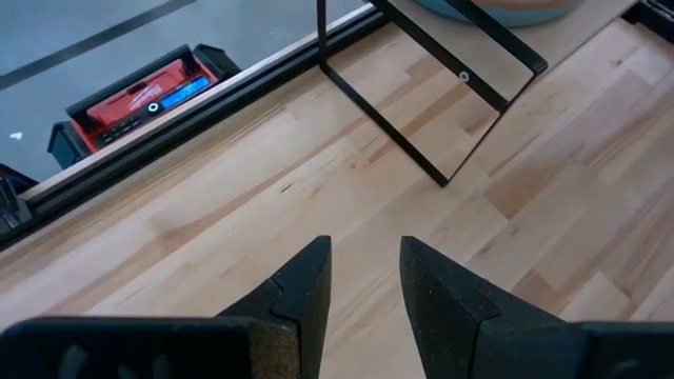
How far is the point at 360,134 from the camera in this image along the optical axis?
375 mm

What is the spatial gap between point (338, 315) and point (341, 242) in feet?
0.216

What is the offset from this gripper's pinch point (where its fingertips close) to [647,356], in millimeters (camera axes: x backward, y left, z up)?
(73, -23, 1)

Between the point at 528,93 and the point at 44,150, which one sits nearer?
the point at 528,93

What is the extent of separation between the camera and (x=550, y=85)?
41.8cm

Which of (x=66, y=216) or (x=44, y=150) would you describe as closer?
(x=66, y=216)

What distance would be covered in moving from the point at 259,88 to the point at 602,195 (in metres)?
0.389

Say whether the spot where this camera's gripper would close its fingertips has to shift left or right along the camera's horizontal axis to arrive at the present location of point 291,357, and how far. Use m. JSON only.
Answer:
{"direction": "left", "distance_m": 0.017}

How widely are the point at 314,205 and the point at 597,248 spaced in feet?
0.937

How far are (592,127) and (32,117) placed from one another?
180.1 centimetres

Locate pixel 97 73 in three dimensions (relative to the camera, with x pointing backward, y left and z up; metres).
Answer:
(-1.449, 1.038, 0.512)

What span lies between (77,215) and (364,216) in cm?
27.5

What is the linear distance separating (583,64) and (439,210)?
297 mm

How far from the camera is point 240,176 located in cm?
34.7

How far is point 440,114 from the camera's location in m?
0.391

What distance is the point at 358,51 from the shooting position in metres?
0.422

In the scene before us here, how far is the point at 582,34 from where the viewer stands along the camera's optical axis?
246mm

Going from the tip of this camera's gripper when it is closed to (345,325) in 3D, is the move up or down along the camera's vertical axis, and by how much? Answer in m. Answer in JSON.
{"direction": "down", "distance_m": 0.097}

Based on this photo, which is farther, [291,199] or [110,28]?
[110,28]

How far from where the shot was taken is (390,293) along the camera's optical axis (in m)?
0.309

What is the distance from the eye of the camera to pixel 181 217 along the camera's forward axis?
0.327 meters

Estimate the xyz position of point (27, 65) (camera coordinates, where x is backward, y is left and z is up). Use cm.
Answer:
(-144.5, 133.1, 54.2)

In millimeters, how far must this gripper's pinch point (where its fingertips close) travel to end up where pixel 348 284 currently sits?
211

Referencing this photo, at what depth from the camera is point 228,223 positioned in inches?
12.86

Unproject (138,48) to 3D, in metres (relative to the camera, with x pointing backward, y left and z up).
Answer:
(-1.516, 0.901, 0.644)

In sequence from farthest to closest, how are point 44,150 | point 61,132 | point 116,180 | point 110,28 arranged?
point 110,28 > point 44,150 > point 61,132 > point 116,180

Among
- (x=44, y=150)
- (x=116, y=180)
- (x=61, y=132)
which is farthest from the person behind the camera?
(x=44, y=150)
